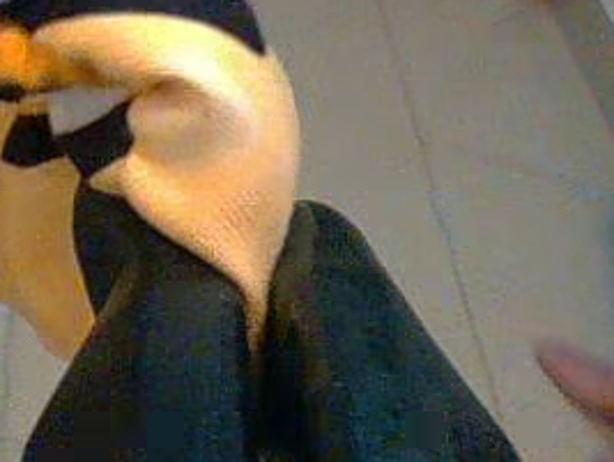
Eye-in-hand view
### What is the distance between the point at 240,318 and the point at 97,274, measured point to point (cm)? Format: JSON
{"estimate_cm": 1.6}

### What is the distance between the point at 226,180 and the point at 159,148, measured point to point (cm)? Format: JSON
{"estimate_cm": 0.6}

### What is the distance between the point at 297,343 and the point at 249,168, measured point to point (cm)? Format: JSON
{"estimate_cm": 1.6}

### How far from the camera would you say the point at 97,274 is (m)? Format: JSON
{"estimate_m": 0.083}

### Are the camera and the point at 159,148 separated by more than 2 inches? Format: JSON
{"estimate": true}

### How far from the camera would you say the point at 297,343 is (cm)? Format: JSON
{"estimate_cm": 7.2}

